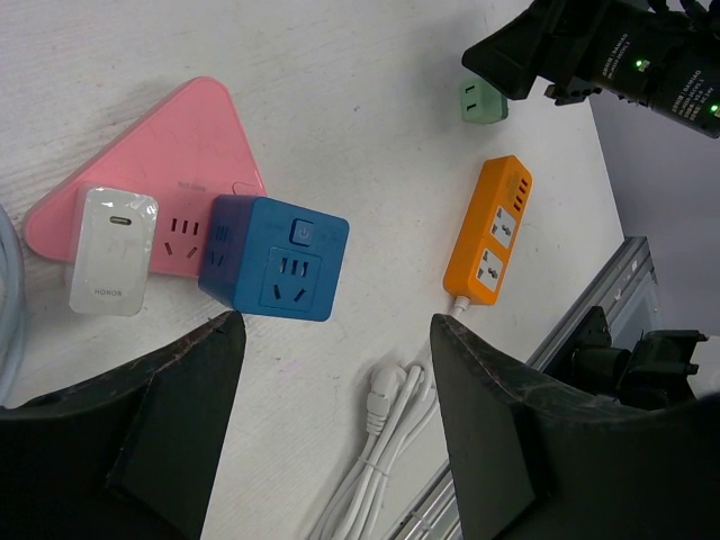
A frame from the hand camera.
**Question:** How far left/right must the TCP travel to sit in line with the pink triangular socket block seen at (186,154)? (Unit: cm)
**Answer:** Left by 8.9 cm

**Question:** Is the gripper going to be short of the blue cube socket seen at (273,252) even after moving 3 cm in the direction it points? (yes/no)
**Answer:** Yes

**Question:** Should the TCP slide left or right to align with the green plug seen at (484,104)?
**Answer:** Right

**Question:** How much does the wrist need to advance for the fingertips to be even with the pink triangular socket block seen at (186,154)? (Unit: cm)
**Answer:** 12.8 cm

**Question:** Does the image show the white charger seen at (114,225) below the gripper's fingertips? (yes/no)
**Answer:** No

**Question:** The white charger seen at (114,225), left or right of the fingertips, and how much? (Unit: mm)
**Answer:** Left by 96 mm

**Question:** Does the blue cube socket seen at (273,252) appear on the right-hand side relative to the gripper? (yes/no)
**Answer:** No

